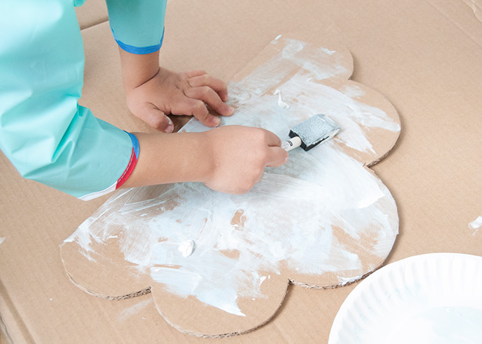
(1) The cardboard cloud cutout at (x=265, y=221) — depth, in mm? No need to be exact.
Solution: 772
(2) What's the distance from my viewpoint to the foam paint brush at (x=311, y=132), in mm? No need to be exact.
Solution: 816
